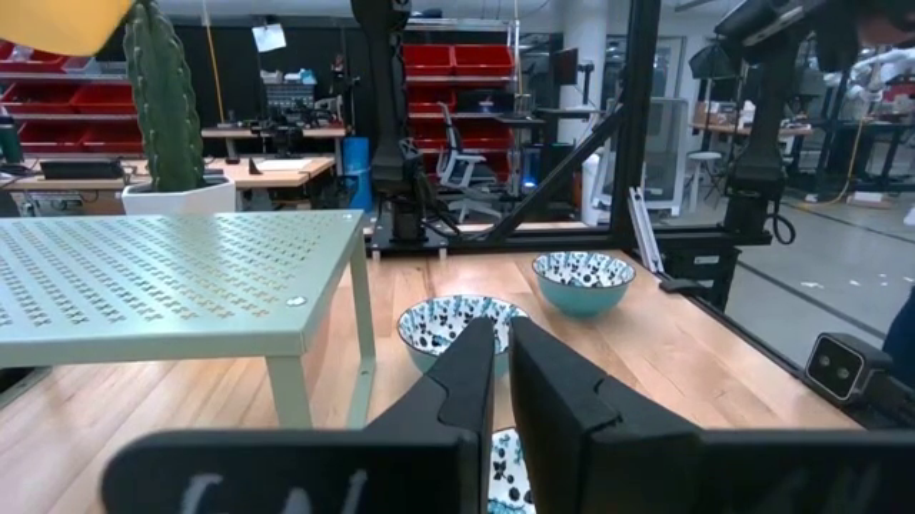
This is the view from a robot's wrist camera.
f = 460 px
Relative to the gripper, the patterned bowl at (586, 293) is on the right.
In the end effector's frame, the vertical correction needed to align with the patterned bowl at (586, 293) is 14.6 centimetres down.
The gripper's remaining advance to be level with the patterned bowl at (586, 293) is 35.7 centimetres.
